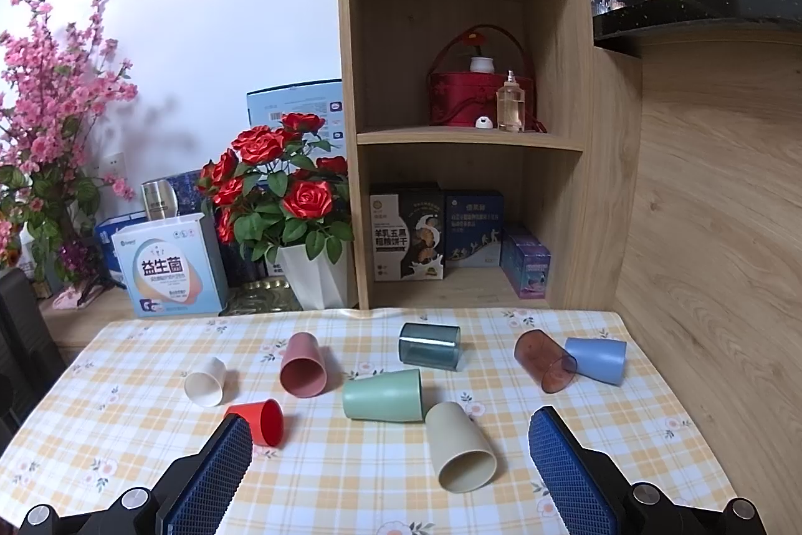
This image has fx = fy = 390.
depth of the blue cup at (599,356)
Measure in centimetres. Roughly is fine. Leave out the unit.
53
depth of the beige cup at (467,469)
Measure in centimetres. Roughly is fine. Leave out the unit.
43
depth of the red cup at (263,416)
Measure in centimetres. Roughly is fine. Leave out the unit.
47
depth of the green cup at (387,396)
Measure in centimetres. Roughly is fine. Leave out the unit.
49
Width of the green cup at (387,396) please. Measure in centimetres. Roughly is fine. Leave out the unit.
6
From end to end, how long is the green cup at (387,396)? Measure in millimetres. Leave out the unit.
104
